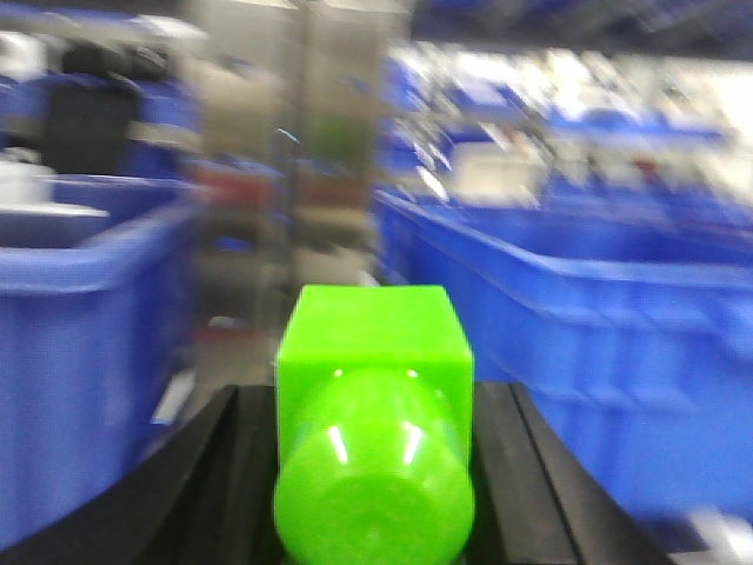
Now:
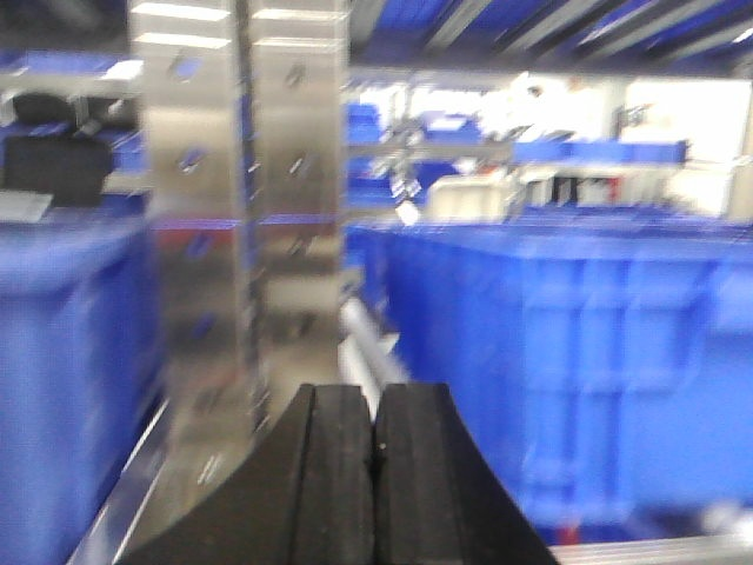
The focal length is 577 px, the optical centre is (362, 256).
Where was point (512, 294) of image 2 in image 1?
[526, 306]
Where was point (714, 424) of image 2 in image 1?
[714, 443]
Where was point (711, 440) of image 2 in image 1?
[709, 458]
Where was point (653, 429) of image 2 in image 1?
[653, 443]
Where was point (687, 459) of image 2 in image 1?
[684, 474]
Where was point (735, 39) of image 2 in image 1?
out of view
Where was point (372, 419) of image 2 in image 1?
on the gripper
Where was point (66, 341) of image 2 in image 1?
[103, 330]
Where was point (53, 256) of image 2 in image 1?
[94, 254]
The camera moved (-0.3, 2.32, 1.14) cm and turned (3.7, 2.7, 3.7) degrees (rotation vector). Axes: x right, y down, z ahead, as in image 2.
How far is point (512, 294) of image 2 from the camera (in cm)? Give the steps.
Same point in image 1: (526, 306)
Lens distortion: small
Without the rotation = (526, 306) rotated by (-3.7, -2.7, -3.7) degrees = (502, 333)
Parallax in y = 333 - 294 = 39 px
Pixels from centre = 333 - 256 = 77 px
Depth = (focal length * move down - pixels from centre * move ahead) / parallax = (577 * 2.32 - 77 * 1.14) / 39 = (1338.64 - 87.78) / 39 = 1250.86 / 39 = 32.1 cm
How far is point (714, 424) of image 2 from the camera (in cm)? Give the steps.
Same point in image 1: (714, 443)
Lens distortion: small
Without the rotation = (714, 443) rotated by (-3.7, -2.7, -3.7) degrees = (697, 457)
Parallax in y = 457 - 424 = 33 px
Pixels from centre = 457 - 256 = 201 px
Depth = (focal length * move down - pixels from centre * move ahead) / parallax = (577 * 2.32 - 201 * 1.14) / 33 = (1338.64 - 229.14) / 33 = 1109.5 / 33 = 33.6 cm
